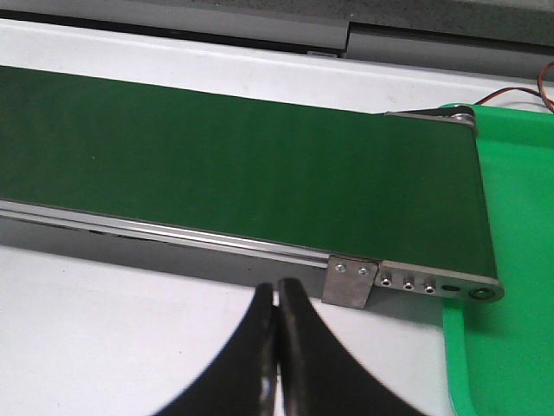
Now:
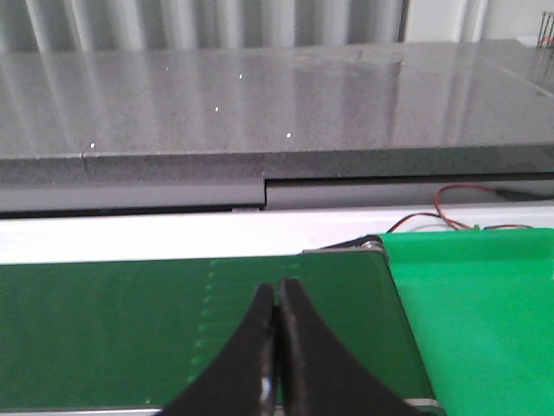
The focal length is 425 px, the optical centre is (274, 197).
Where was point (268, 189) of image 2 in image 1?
[352, 34]
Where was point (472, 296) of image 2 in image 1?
[550, 186]
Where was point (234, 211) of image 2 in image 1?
[309, 54]
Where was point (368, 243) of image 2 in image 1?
[459, 115]
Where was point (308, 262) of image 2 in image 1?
[390, 125]
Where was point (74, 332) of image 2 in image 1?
[156, 155]
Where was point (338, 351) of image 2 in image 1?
on the gripper
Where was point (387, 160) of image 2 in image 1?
[500, 19]
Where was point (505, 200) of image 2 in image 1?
out of view
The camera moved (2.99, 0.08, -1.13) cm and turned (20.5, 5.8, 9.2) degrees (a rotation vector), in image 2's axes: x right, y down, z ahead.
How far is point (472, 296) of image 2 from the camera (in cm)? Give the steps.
In image 1: (550, 186)
Lens distortion: small
Without the rotation = (550, 186) rotated by (-20.5, -5.8, -9.2) degrees = (508, 298)
Shift in x = 508 − 472 = 36 px
Pixels from centre = 508 − 274 = 234 px
Depth = (focal length × move right − pixels from centre × move ahead) / shift = (425 × 2.99 − 234 × (-1.13)) / 36 = (1270.75 − (-264.42)) / 36 = 1535.17 / 36 = 42.6 cm
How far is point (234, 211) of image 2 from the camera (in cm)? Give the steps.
In image 1: (309, 54)
Lens distortion: small
Without the rotation = (309, 54) rotated by (-20.5, -5.8, -9.2) degrees = (255, 211)
Shift in x = 255 − 234 = 21 px
Pixels from centre = 255 − 274 = -19 px
Depth = (focal length × move right − pixels from centre × move ahead) / shift = (425 × 2.99 − (-19) × (-1.13)) / 21 = (1270.75 − 21.47) / 21 = 1249.28 / 21 = 59.5 cm
